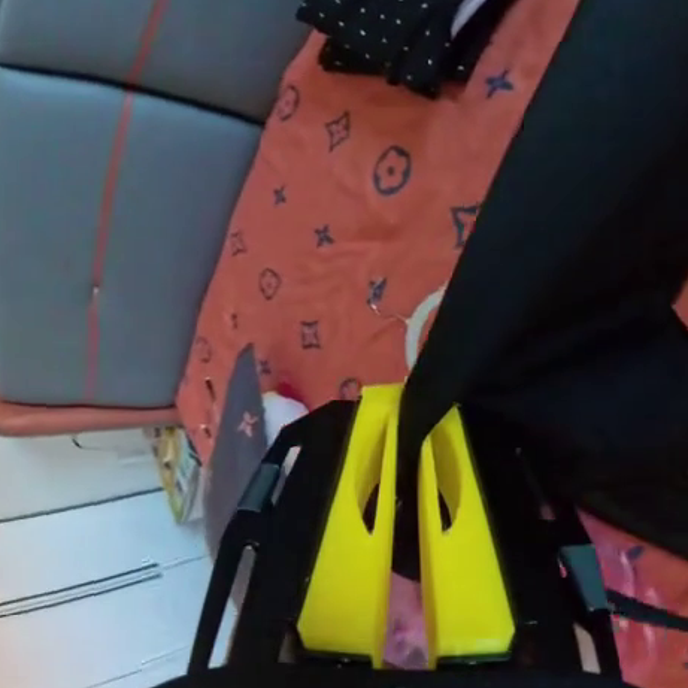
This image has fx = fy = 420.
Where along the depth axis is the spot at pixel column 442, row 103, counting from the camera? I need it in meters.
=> ~0.47 m.
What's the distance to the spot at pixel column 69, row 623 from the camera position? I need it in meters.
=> ~1.46 m.
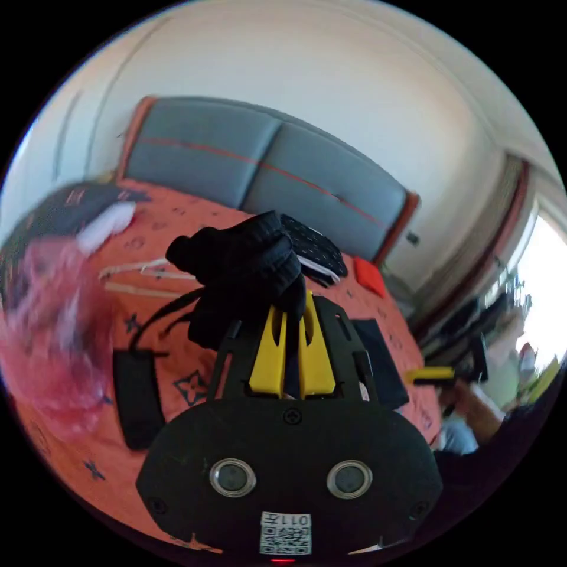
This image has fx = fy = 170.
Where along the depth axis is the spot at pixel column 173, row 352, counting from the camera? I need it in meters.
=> ~0.27 m.
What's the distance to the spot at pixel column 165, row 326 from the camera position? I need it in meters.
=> ~0.30 m.
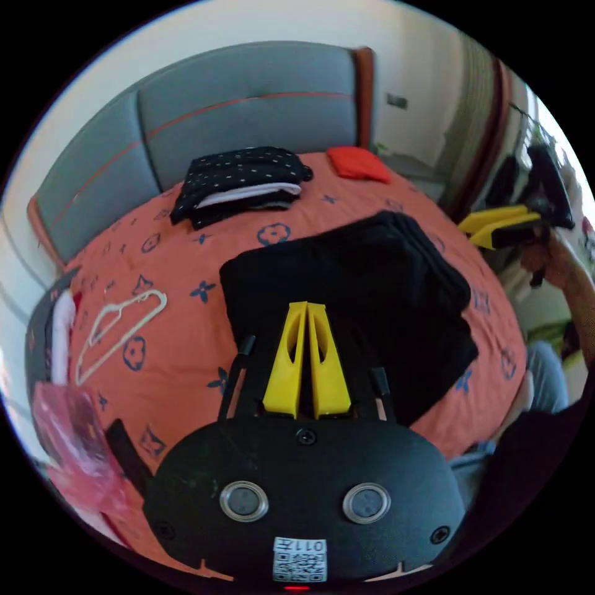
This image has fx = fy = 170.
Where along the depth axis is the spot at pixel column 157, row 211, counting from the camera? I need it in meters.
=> ~0.42 m.
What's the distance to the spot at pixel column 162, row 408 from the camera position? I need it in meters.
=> ~0.18 m.
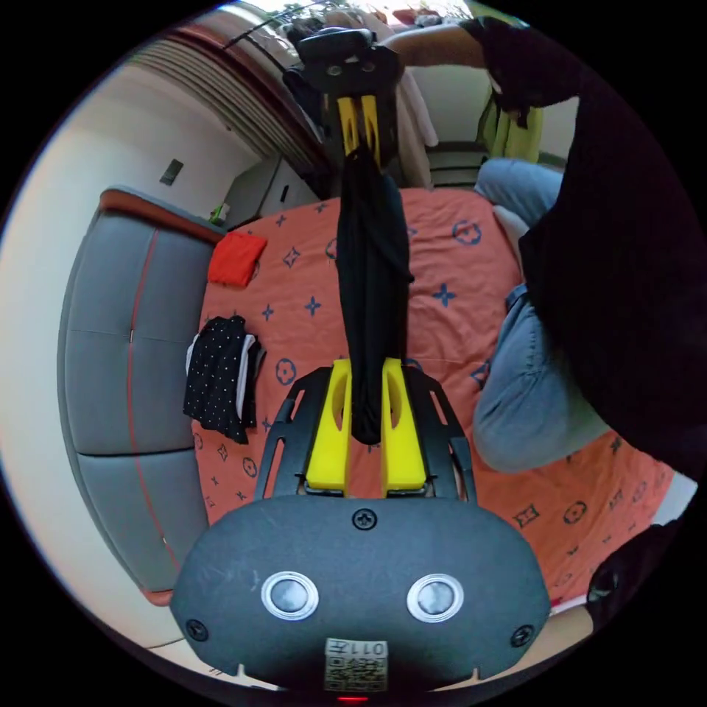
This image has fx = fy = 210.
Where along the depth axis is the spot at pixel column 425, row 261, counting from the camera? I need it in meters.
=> ~0.39 m.
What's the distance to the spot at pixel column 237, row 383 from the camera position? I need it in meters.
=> ~0.50 m.
